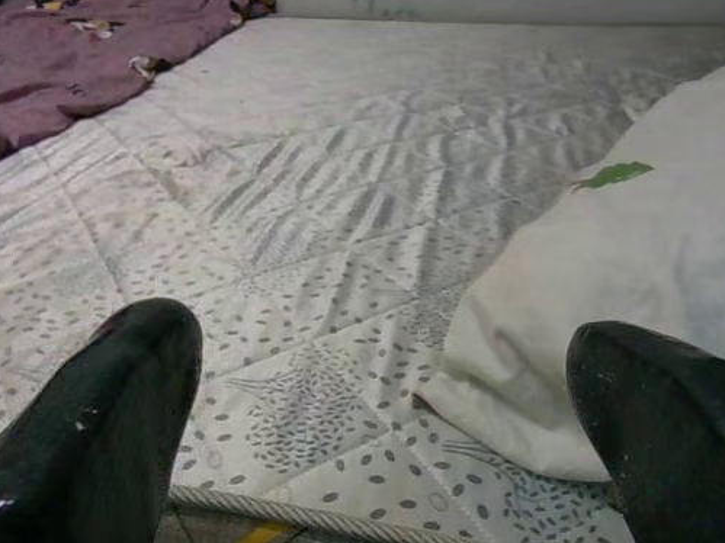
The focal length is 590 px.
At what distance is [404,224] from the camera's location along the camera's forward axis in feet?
1.92

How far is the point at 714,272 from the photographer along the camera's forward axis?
0.915 ft

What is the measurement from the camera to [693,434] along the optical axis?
0.231ft

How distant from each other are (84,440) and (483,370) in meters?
0.31

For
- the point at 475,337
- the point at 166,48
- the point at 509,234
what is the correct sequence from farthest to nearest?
1. the point at 166,48
2. the point at 509,234
3. the point at 475,337

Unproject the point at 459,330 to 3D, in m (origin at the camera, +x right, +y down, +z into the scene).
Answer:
(0.061, 0.037, 0.374)

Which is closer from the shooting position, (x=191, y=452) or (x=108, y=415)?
(x=108, y=415)

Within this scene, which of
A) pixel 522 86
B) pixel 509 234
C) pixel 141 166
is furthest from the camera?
pixel 522 86

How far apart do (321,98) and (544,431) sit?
71.3 cm

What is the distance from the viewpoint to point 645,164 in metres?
0.37

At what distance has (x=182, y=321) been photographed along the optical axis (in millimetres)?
93

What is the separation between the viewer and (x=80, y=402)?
0.06 metres

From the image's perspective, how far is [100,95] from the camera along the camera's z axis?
91.4 cm

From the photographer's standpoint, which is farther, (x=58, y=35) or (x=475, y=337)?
(x=58, y=35)

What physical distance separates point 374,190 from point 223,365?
30.3 centimetres

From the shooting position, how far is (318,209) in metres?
0.61

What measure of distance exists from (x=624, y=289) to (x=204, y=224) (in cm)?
41.2

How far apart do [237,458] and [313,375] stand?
3.18 inches

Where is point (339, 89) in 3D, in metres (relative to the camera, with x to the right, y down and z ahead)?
(-0.038, -0.293, 0.966)

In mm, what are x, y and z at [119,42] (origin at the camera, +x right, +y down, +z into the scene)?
(-478, -450, 1170)

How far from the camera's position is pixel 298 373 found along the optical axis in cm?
40.1

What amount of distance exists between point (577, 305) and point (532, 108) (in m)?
0.65

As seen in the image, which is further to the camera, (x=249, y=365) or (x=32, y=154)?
(x=32, y=154)
